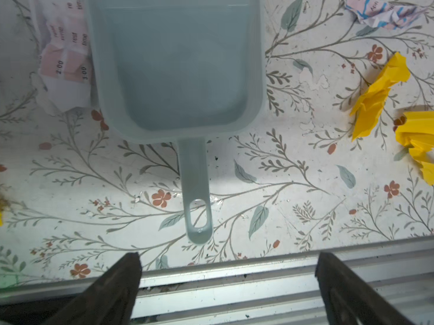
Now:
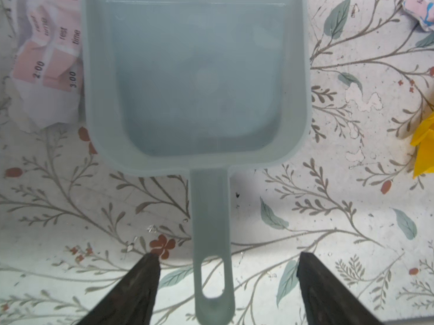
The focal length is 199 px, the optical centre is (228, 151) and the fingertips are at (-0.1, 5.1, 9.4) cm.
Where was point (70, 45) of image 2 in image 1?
[80, 46]
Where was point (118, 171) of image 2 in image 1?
[124, 140]
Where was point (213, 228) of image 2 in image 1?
[197, 180]
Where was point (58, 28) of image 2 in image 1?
[70, 34]
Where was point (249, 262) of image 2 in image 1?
[227, 207]
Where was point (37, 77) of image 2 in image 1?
[59, 73]
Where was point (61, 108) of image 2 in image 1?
[78, 96]
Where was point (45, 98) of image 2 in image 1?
[66, 89]
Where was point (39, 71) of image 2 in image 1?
[60, 68]
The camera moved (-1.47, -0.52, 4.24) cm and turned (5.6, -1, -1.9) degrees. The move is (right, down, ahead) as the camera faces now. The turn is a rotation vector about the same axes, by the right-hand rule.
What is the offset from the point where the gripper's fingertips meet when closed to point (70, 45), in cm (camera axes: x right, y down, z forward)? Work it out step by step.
In image 1: (80, 46)
Lens distortion: small
Corrected for the turn = (80, 46) rotated by (-5.6, 1, 1.9) degrees = (95, 66)
Shift in x = 95 - 70 = 25 px
Pixels from centre = 95 - 228 = -133 px
Depth = (focal length · move right - pixels from centre · move ahead) / shift = (199 · (-1.47) - (-133) · 4.24) / 25 = (-292.53 - (-563.92)) / 25 = 271.39 / 25 = 10.9 cm
Right of the camera ≈ -8.7 cm
Down from the camera ≈ -5.6 cm
From the fingertips = (right, down, depth) - fingertips = (-8.7, -5.6, 10.9) - (-0.1, 5.1, 9.4) = (-8.6, -10.7, 1.5) cm
Between the fingers? no
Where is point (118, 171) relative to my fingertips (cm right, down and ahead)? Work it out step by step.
In image 1: (124, 140)
Lens distortion: small, but non-square pixels can throw off triangulation
Depth by eye ≈ 11.9 cm
Right of the camera = (x - centre x) · depth / focal length = (118 - 228) · 11.9 / 199 = -6.6 cm
Down from the camera = (y - centre y) · depth / focal length = (171 - 151) · 11.9 / 199 = 1.2 cm
From the fingertips = (right, down, depth) - fingertips = (-6.6, 1.2, 11.9) - (-0.1, 5.1, 9.4) = (-6.5, -3.9, 2.5) cm
Between the fingers? no
